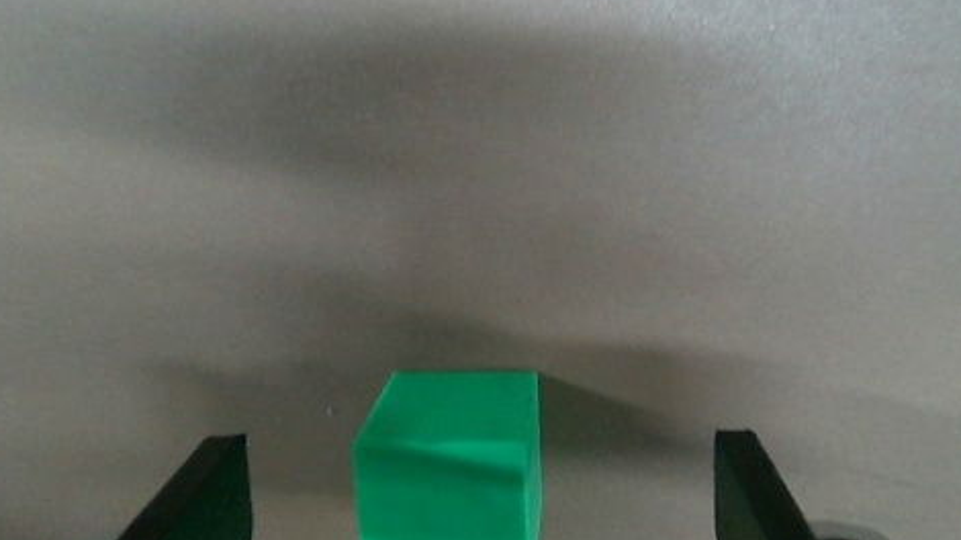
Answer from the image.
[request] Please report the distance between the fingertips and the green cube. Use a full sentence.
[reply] Measured at the fingertips, my distance to the green cube is 2.1 centimetres.
